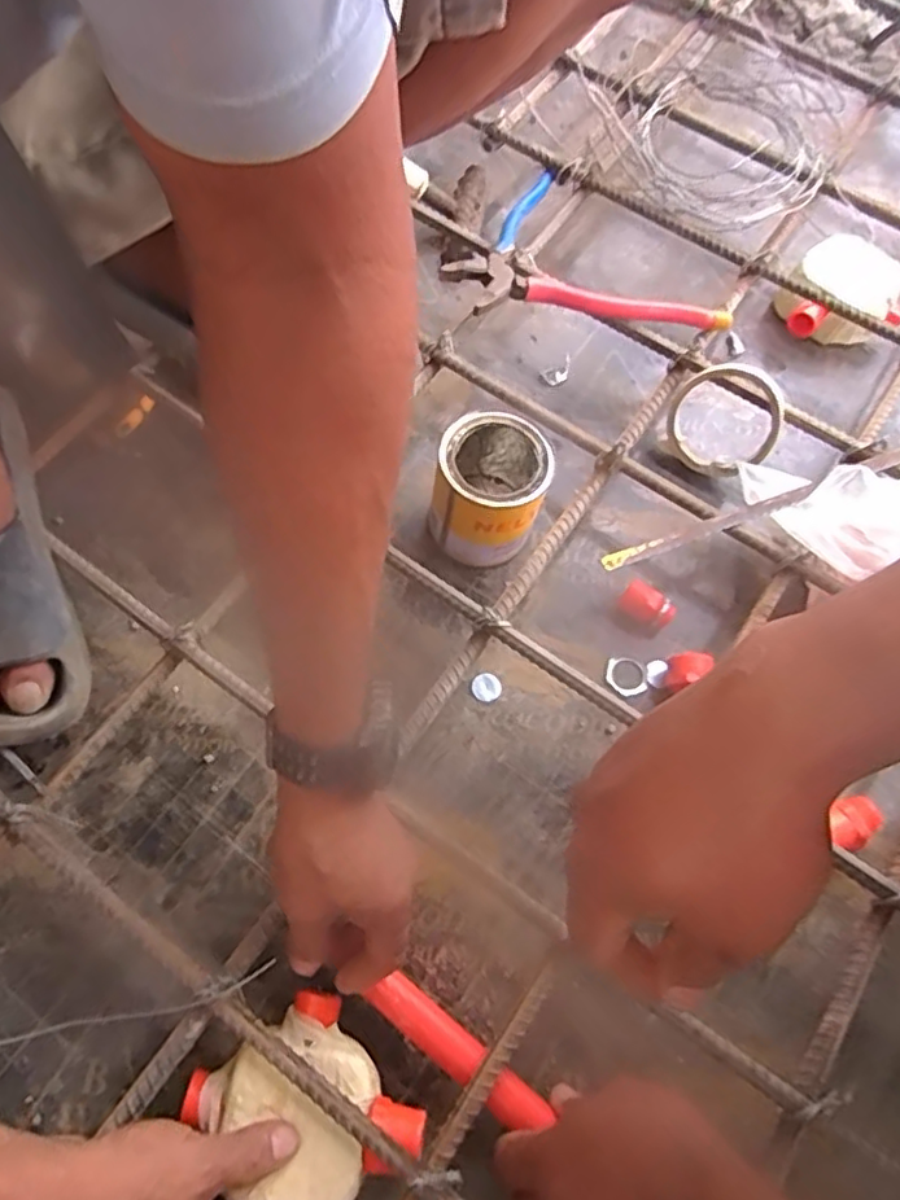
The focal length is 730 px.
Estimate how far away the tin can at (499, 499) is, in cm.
56.9
